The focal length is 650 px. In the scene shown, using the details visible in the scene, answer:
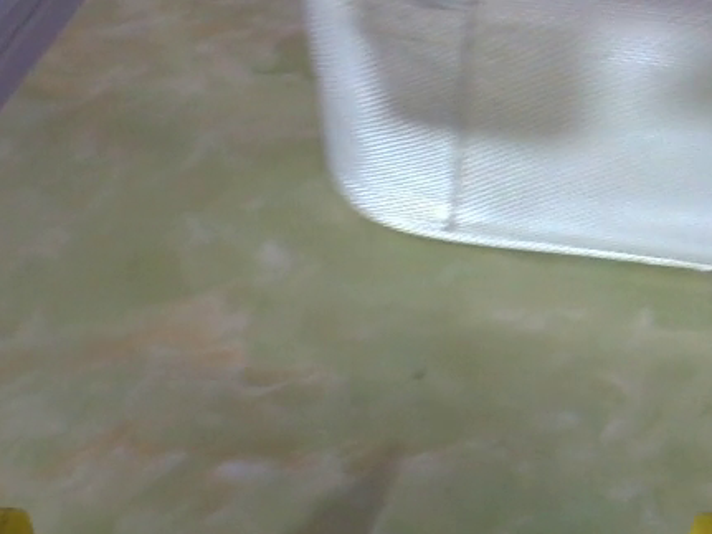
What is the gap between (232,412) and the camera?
0.183m

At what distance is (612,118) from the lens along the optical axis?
0.518ft

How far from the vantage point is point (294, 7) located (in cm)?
28.7

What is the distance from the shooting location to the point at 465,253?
210 millimetres

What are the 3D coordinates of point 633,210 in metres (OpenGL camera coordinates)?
(0.077, 0.015, -0.180)

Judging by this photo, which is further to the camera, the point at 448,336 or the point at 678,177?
the point at 448,336

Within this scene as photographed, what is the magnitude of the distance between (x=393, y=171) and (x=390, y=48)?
0.138ft

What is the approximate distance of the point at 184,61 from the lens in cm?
27.1

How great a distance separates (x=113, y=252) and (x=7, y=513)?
0.467ft

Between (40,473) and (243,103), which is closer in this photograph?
(40,473)

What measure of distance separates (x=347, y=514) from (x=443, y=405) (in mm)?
40

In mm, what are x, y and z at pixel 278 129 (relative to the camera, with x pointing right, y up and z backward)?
(-29, 51, -246)

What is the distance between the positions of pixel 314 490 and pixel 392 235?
86mm

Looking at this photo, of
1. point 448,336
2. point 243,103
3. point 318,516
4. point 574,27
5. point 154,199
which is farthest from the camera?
point 243,103

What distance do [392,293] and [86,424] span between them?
0.322ft

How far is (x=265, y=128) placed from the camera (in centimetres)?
24.7

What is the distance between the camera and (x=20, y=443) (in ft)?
0.595

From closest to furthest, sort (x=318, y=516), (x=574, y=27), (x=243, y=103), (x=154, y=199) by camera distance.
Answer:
(x=574, y=27) < (x=318, y=516) < (x=154, y=199) < (x=243, y=103)

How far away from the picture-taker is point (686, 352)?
18.5 cm

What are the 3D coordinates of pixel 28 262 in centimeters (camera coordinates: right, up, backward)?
(-11.1, 0.2, -21.9)

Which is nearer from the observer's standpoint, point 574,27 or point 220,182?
point 574,27

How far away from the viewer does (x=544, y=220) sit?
0.192 metres

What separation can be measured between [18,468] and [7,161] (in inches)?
4.91
